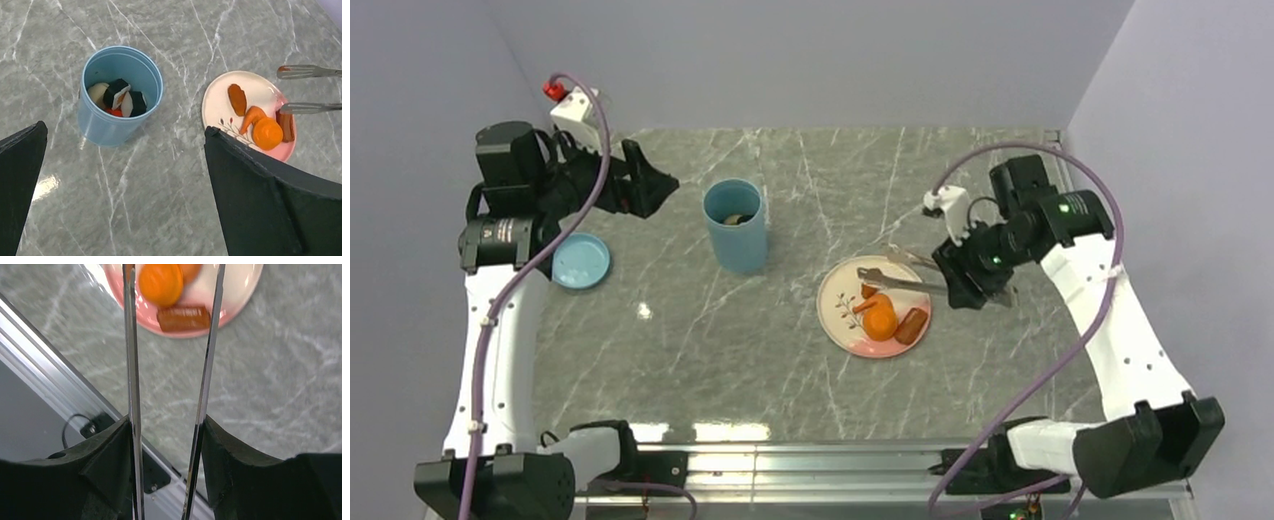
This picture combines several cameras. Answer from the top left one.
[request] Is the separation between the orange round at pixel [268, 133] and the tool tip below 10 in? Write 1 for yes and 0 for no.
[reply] 0
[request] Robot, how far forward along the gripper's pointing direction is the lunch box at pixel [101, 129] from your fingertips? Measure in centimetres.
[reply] 13.5 cm in the pointing direction.
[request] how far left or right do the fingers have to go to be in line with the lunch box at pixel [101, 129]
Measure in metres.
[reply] Probably 0.044 m left.
